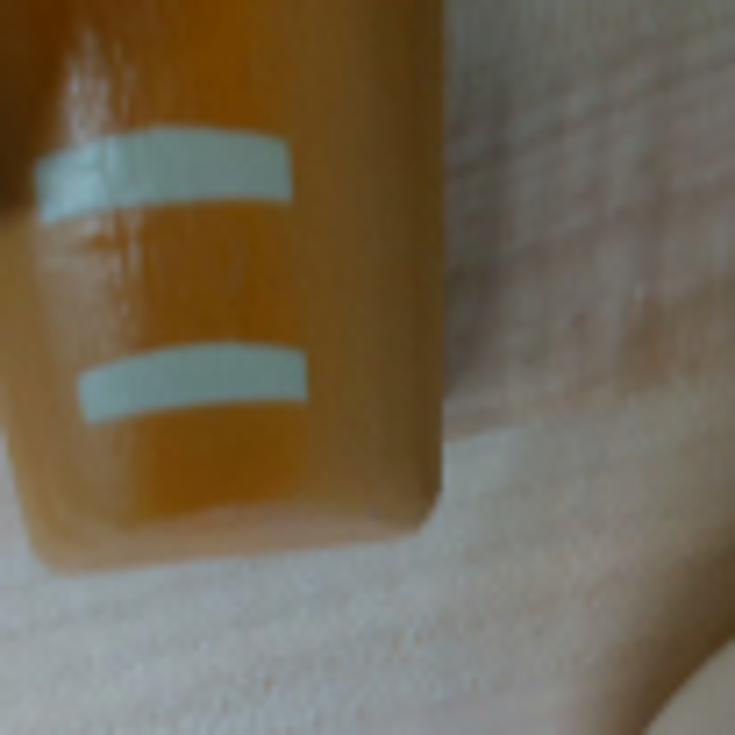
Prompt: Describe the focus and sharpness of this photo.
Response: The photo is blurry and low in detail, with soft edges throughout.

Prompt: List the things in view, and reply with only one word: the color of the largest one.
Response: Orange

Prompt: Range to the spot at 32,595?
Response: 11.9 centimetres

Prompt: What depth would a depth sensor at the camera report for the spot at 538,239?
Response: 10.3 centimetres

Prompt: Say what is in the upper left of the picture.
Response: It is a shiny, orange-brown object with rounded lower corners and two pale bands, possibly a bottle or container.

